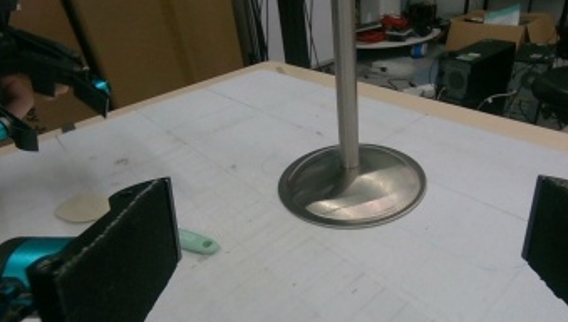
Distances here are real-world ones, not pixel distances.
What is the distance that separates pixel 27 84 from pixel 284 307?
0.315 m

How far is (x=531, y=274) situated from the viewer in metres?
0.237

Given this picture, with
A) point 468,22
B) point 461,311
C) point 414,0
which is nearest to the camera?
point 461,311

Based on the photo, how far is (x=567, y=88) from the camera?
3.174 ft

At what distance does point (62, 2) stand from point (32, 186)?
1.471 metres

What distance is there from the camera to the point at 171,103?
64.9 centimetres

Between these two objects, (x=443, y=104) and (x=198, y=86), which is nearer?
(x=443, y=104)

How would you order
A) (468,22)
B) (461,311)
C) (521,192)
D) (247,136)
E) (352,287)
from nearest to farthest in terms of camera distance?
(461,311), (352,287), (521,192), (247,136), (468,22)

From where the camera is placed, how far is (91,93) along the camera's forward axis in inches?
13.85

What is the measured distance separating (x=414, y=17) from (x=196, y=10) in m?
2.115

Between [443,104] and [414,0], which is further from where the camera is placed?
[414,0]

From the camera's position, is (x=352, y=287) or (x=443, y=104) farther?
(x=443, y=104)

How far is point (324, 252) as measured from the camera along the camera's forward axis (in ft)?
0.944

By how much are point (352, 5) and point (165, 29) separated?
1699mm

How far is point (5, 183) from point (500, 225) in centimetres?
55.5

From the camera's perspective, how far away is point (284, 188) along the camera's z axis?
36.9 cm

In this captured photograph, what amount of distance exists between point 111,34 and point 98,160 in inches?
55.88

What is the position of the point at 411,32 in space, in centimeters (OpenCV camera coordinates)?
(105.7, -105.8, 297.5)

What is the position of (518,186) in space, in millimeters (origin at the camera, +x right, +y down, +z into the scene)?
(218, 24, 320)

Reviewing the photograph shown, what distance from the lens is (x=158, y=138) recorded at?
20.92 inches

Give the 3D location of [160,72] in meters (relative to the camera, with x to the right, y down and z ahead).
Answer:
(-0.602, -0.429, 1.852)

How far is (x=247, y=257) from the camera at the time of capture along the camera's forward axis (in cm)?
29.7

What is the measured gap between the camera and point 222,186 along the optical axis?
396 millimetres
